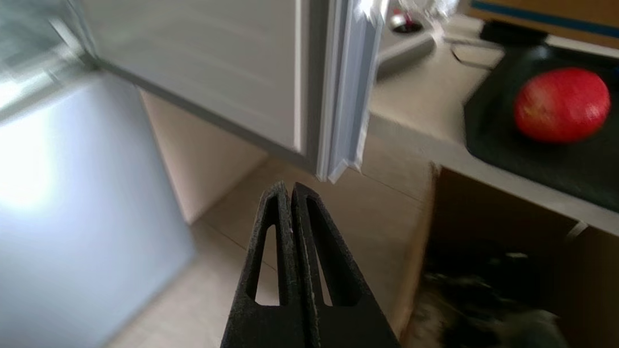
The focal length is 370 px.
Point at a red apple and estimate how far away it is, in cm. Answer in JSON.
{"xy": [561, 100], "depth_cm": 40.2}
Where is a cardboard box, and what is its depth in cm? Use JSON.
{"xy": [473, 212], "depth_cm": 116.9}
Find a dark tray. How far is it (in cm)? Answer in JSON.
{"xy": [577, 166], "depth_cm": 41.5}
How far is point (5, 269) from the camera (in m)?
0.806
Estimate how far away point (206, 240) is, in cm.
143.7
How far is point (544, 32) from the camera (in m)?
0.587
